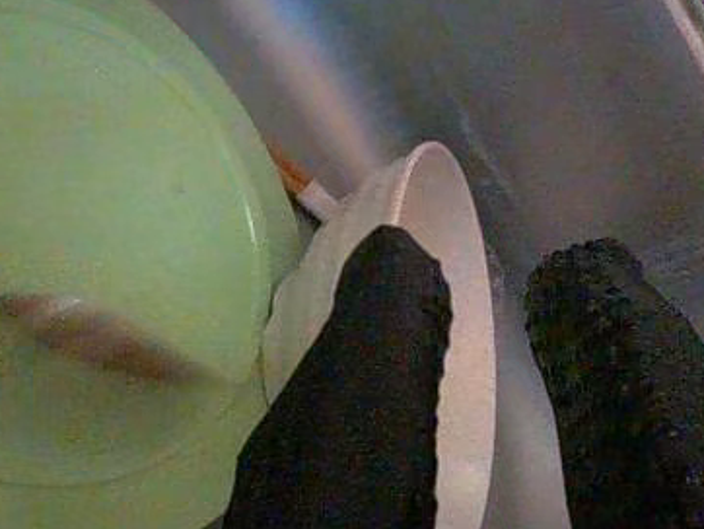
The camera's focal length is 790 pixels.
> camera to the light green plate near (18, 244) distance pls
The light green plate near (18, 244) sits about 9.3 in away.
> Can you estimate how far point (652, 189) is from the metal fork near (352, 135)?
I don't see a metal fork.
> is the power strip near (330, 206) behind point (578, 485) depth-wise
I don't see the power strip anywhere in the frame.
